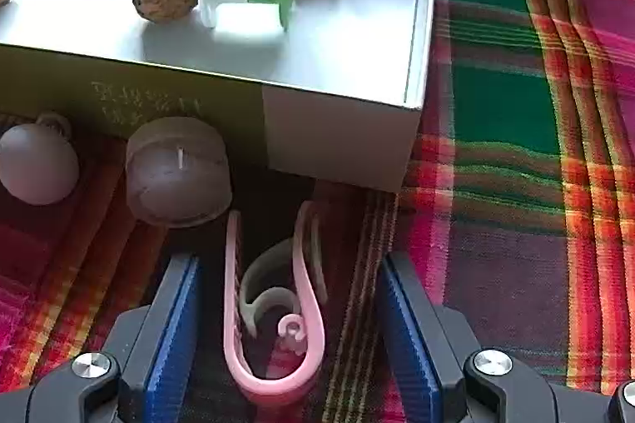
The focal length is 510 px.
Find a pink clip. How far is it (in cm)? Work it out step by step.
Pixel: (300, 329)
Edges: (224, 304), (318, 304)
Apparent span = 318 - 224 = 94 px
Real span ~ 2.0 cm
Distance = focal length * real span / apparent span = 510 * 2.0 / 94 = 10.9 cm
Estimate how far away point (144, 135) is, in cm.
12.6
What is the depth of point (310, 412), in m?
0.106
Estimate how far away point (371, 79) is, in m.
0.167
